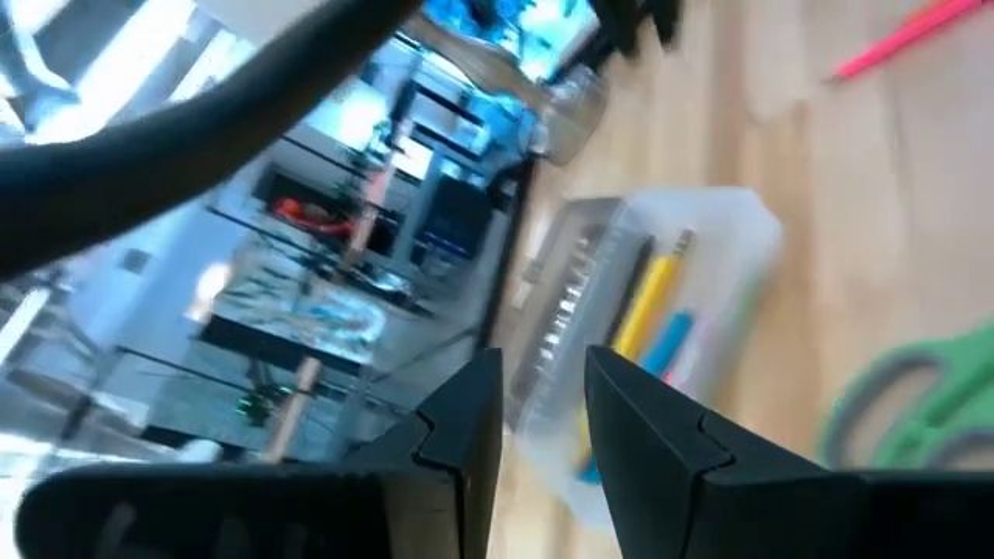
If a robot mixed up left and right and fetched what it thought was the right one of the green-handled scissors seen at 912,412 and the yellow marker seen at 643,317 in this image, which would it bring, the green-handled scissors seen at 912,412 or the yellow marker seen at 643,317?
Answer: the yellow marker
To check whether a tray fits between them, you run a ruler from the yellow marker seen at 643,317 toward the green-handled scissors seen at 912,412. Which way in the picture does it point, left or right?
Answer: right
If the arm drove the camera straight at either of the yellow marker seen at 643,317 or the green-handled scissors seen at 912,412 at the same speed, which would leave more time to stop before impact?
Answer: the yellow marker
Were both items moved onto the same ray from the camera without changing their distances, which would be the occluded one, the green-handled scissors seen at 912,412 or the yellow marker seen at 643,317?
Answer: the yellow marker
